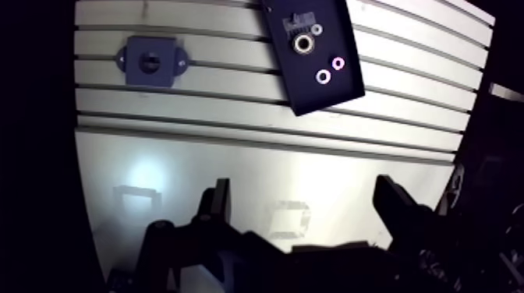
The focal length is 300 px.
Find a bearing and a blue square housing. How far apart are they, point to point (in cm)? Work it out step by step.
Bearing: at (302, 44), depth ≈ 44.2 cm
Blue square housing: at (150, 61), depth ≈ 43.5 cm
Offset across the image ≈ 23.9 cm
Depth offset = 44.2 − 43.5 = 0.7 cm
Total distance = √(offset across the image² + depth offset²) = √(23.9² + 0.7²) = 23.9 cm
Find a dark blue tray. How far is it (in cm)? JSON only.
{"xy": [345, 88], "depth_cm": 48.0}
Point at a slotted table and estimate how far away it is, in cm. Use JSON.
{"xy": [196, 160], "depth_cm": 51.4}
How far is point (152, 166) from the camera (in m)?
0.51
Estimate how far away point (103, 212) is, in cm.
54.8
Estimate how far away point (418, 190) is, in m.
0.60
